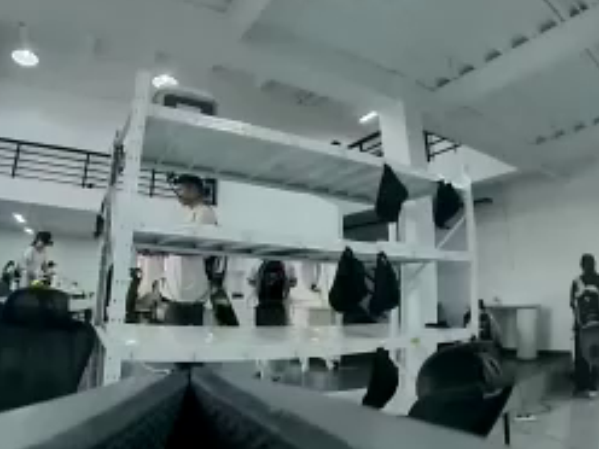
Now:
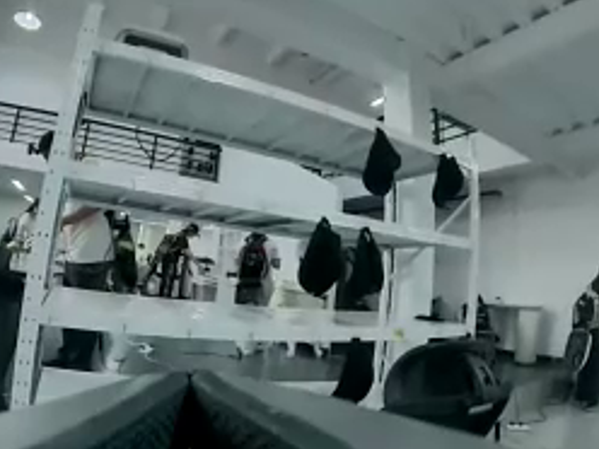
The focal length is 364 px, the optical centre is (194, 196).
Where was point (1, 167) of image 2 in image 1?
[3, 202]
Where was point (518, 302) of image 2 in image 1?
[515, 302]
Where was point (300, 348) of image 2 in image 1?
[313, 362]
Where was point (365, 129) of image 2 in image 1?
[374, 165]
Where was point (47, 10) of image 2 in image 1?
[44, 48]
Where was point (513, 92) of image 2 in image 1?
[497, 110]
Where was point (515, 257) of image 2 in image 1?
[509, 258]
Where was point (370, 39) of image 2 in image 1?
[366, 74]
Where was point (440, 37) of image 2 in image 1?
[429, 68]
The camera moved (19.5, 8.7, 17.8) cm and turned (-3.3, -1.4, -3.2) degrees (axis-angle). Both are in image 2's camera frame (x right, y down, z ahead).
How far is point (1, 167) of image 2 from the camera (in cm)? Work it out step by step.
In image 1: (3, 202)
Lens distortion: too large to triangulate
Estimated depth ≈ 648.1 cm
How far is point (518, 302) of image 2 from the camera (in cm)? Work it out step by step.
In image 1: (515, 302)
Lens distortion: too large to triangulate
Estimated depth ≈ 346.0 cm
